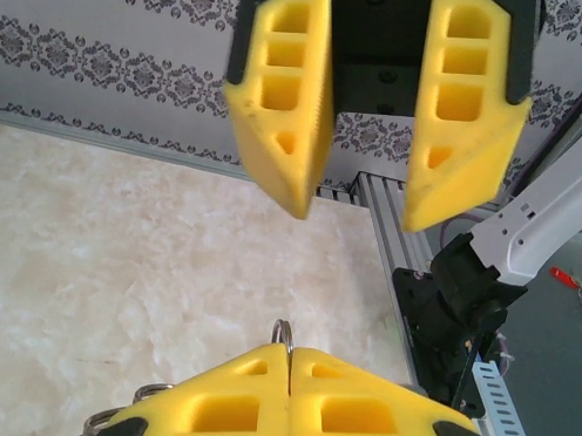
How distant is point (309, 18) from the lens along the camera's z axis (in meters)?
0.127

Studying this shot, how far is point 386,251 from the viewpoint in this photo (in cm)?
66.9

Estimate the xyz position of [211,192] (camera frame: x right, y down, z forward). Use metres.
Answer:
(-0.110, -0.035, 0.639)

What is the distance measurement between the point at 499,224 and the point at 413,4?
366mm

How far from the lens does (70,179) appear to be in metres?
0.573

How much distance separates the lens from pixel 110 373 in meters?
0.422

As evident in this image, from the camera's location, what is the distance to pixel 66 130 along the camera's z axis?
67.4cm

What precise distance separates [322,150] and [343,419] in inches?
3.36

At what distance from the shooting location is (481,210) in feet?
2.631

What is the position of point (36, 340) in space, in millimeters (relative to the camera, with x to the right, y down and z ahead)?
(-232, 112, 420)

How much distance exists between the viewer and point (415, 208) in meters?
0.108

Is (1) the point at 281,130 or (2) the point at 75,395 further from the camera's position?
(2) the point at 75,395

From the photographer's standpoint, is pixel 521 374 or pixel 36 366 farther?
pixel 521 374

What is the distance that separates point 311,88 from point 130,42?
1.954 feet

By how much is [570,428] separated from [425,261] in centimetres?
26.1

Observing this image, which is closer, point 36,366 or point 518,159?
point 36,366

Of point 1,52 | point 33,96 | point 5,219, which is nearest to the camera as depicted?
point 5,219

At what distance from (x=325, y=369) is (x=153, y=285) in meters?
0.451

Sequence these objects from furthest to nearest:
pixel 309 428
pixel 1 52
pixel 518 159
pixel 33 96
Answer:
pixel 518 159 → pixel 33 96 → pixel 1 52 → pixel 309 428

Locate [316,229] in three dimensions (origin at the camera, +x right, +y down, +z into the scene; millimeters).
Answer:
(36, 15, 656)

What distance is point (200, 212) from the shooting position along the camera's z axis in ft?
1.987

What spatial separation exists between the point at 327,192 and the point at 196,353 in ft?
1.236

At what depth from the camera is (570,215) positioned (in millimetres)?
413
